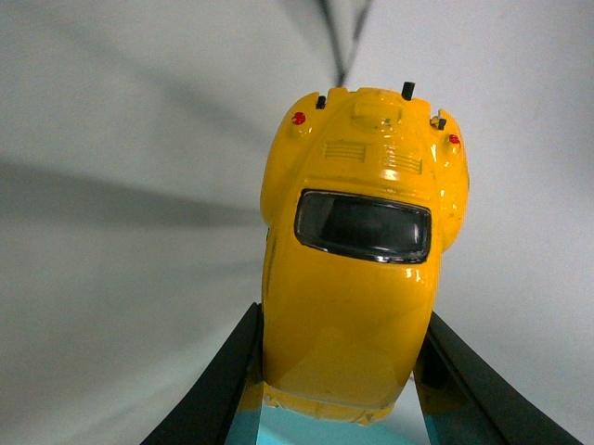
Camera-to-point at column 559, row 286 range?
Roughly 28.5 centimeters from the viewpoint.
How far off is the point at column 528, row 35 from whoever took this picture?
I'd estimate 29.5 centimeters.
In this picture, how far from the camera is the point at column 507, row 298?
It's 29.7 centimeters away.
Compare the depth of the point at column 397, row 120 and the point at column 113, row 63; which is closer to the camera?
The point at column 397, row 120 is closer.
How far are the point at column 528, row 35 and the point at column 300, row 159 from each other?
Roughly 31.8 centimeters in a straight line.
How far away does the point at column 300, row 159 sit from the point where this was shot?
I'd say 7.9 centimeters.
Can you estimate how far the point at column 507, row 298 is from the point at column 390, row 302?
Looks like 27.6 centimeters.
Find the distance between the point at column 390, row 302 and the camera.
It's 7.1 centimeters away.
